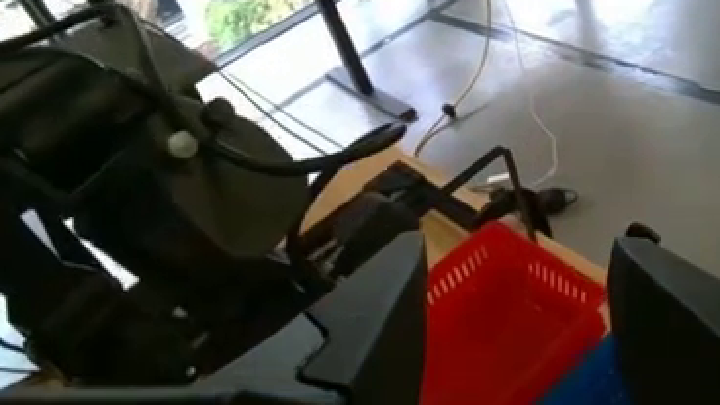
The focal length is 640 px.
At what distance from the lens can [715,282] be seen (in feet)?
0.259

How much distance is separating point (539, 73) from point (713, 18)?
2.494ft

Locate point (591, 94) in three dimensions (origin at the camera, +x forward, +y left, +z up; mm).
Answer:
(2335, -895, 413)

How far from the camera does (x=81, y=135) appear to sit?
332 mm

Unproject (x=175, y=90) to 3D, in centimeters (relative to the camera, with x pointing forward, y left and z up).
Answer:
(33.0, 9.0, 5.6)

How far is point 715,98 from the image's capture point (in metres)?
2.022

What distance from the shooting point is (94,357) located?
0.555 m

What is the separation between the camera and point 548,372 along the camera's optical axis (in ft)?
1.408

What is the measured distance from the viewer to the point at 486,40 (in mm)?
3011

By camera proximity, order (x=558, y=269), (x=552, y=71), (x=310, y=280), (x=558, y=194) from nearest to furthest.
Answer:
(x=310, y=280), (x=558, y=269), (x=558, y=194), (x=552, y=71)

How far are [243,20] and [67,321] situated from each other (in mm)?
3841

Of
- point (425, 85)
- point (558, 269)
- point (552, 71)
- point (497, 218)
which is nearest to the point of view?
point (558, 269)

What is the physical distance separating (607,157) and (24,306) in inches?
72.24

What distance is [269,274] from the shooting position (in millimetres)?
389

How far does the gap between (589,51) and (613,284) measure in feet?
8.962

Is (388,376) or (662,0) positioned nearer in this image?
(388,376)

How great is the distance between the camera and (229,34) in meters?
4.169

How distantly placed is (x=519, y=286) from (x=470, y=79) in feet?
7.728

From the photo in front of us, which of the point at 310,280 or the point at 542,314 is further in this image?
the point at 542,314

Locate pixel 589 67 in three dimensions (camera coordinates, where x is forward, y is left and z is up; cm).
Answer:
(248.4, -94.7, 55.5)

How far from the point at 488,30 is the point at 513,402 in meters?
2.905

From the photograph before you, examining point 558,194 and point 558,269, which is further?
point 558,194

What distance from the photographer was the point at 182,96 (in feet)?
1.074
